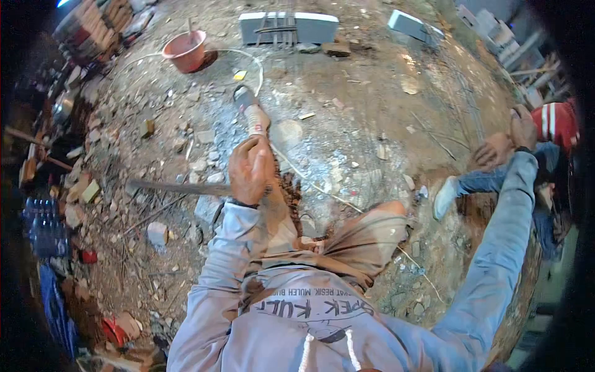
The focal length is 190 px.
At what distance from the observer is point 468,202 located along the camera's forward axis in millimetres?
808

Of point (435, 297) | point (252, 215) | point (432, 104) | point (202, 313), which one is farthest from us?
point (432, 104)

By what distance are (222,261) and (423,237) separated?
3.198ft

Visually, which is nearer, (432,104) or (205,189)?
(205,189)

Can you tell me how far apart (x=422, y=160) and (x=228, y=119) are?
1079 mm

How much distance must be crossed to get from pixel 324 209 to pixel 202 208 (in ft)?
1.71

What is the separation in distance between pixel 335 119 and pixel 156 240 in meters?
1.09

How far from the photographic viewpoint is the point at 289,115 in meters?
0.90

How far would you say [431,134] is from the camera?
36.06 inches

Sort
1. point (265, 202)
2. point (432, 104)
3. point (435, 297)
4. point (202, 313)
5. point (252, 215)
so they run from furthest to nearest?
point (432, 104) → point (435, 297) → point (265, 202) → point (252, 215) → point (202, 313)

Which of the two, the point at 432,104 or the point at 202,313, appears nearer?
the point at 202,313

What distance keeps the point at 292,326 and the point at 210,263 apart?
0.19 metres

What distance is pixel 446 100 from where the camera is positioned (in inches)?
39.78

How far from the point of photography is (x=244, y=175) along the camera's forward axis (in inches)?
13.53

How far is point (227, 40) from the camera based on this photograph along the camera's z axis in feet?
3.26

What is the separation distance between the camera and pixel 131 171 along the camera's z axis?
0.80 meters

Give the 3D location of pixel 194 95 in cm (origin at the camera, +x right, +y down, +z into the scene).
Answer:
(-56.3, -49.1, 90.8)

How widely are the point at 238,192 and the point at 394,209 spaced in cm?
47.8

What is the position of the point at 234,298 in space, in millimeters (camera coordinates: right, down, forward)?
(-109, 219, 299)

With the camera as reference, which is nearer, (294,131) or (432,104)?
(294,131)

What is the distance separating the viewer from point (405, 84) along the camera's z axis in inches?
39.70

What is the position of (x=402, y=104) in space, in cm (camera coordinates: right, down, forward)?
(67.5, -47.6, 96.7)

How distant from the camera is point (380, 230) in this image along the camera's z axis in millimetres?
493
